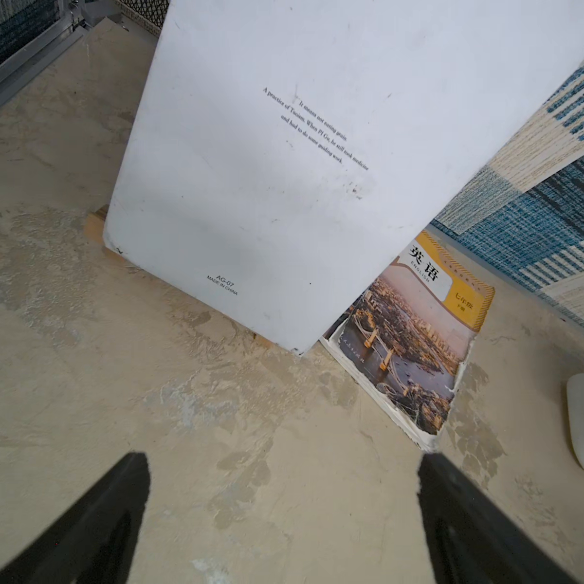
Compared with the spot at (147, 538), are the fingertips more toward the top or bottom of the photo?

top

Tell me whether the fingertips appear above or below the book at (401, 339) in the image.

below

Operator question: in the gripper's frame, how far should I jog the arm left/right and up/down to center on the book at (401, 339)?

13.7 centimetres right, 14.2 centimetres down

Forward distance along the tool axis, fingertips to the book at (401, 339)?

25.7 centimetres

